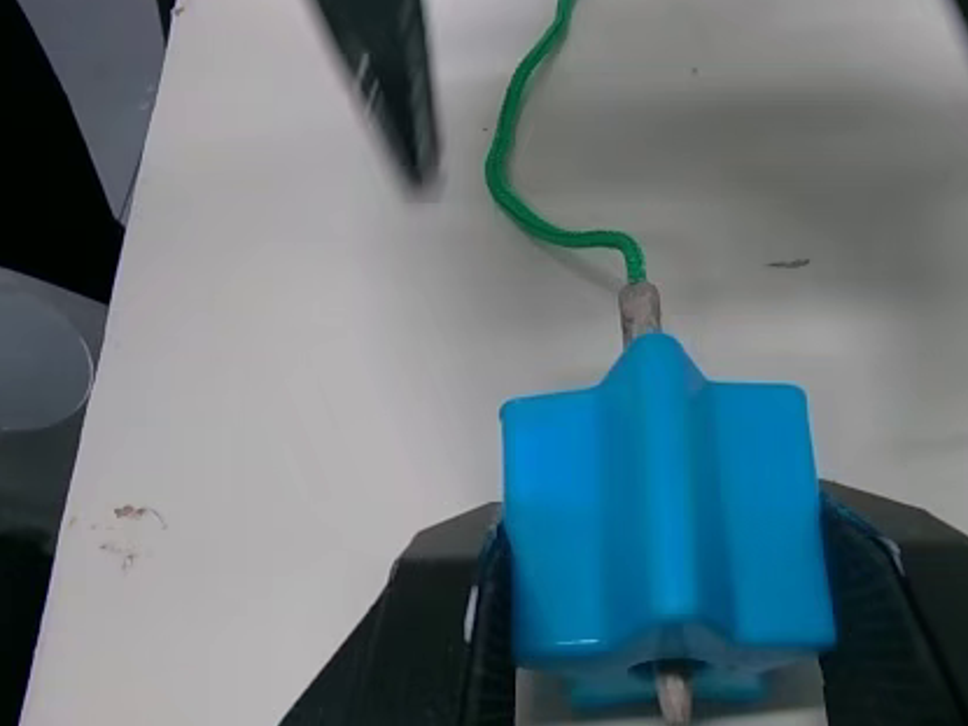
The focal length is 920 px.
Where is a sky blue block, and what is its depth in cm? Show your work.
Location: (665, 521)
Edges: (640, 338), (677, 658)
Size in pixels = sqrt((677 - 640)^2 + (658 - 338)^2) = 322 px
Real size ≈ 3.0 cm
Distance = focal length * real size / size in pixels = 920 * 3.0 / 322 = 8.6 cm
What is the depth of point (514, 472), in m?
0.091
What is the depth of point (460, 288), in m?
0.122
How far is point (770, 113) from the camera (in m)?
0.134
